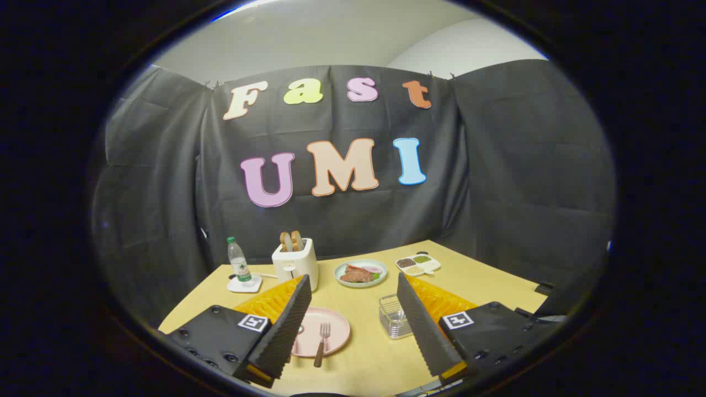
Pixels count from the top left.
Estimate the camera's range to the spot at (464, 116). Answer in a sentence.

The distance from the camera to the spot at (464, 116) is 90.7 cm.

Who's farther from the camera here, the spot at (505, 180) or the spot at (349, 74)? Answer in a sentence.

In this photo, of the spot at (505, 180) and the spot at (349, 74), the more distant one is the spot at (349, 74).

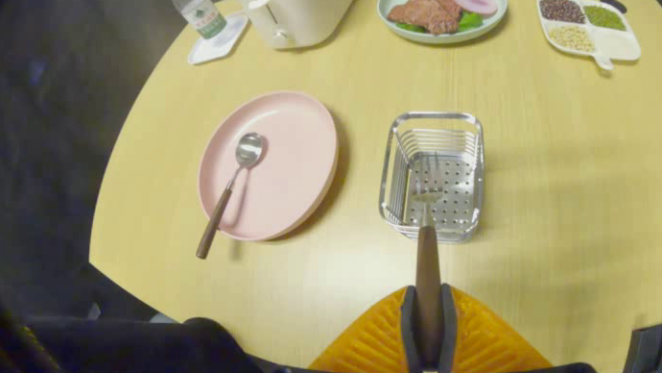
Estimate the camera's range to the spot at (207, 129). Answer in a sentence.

The distance from the camera to the spot at (207, 129) is 49.6 cm.

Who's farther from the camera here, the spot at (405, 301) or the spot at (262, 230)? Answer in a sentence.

In this photo, of the spot at (405, 301) and the spot at (262, 230), the more distant one is the spot at (262, 230).

